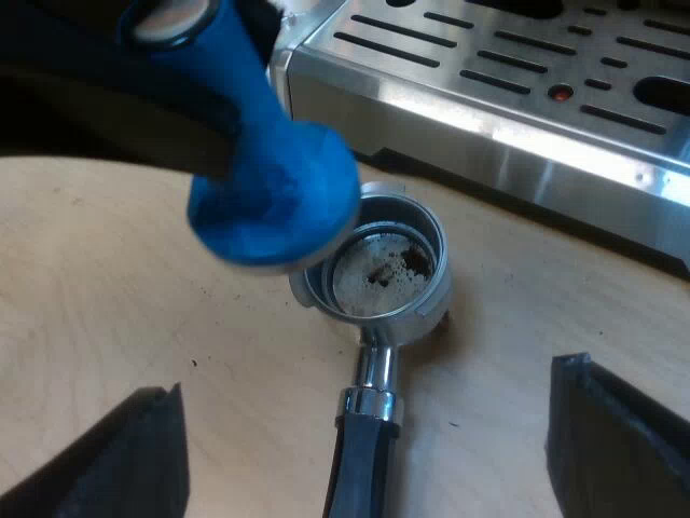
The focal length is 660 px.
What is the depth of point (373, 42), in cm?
34.5
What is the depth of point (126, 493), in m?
0.086
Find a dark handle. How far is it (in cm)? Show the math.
Location: (364, 442)
Edge pixels: (332, 464), (387, 472)
Apparent span = √((387 - 332)² + (472 - 464)²) = 56 px
True span ≈ 2.0 cm
Depth = focal length · true span / apparent span = 660 · 2.0 / 56 = 23.6 cm
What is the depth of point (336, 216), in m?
0.174
